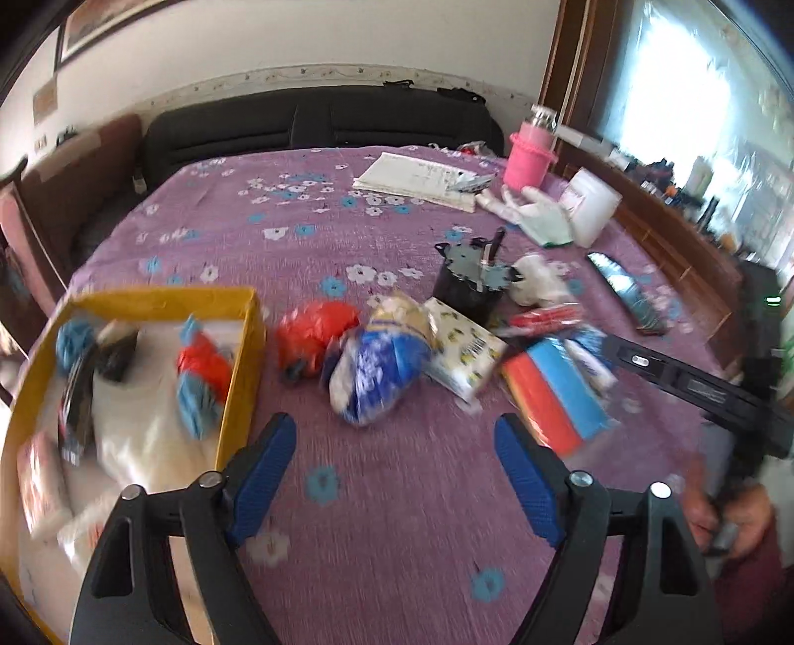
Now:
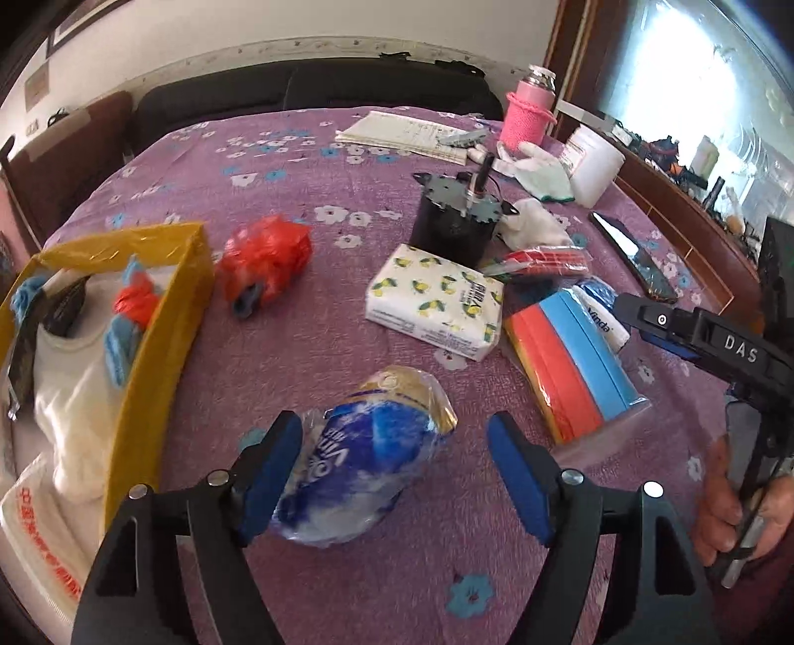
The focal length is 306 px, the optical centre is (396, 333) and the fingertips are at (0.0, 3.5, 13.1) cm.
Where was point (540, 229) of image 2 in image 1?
[541, 287]
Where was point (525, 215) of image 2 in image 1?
[528, 273]
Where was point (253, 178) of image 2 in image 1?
[284, 232]
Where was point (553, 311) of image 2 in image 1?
[543, 359]
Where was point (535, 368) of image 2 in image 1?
[528, 409]
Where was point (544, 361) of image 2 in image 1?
[537, 405]
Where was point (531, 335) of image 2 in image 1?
[524, 381]
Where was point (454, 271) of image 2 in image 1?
[467, 326]
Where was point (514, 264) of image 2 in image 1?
[517, 328]
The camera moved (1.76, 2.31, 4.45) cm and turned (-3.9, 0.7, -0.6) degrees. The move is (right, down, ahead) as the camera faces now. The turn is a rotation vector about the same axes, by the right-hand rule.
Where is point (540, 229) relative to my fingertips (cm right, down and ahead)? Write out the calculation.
In image 1: (541, 287)
Lens distortion: too large to triangulate
Depth by eye ≈ 21.8 cm
Right of the camera ≈ 11.7 cm
Down from the camera ≈ -8.4 cm
Offset = (right, down, depth) - fingertips = (11.7, -8.4, 21.8) - (0.0, 3.5, 13.1) = (11.7, -11.9, 8.7) cm
Between the fingers? no
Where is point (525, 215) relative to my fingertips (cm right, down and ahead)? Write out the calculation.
In image 1: (528, 273)
Lens distortion: too large to triangulate
Depth by eye ≈ 22.5 cm
Right of the camera ≈ 10.8 cm
Down from the camera ≈ -9.8 cm
Offset = (right, down, depth) - fingertips = (10.8, -9.8, 22.5) - (0.0, 3.5, 13.1) = (10.8, -13.3, 9.4) cm
Between the fingers? no
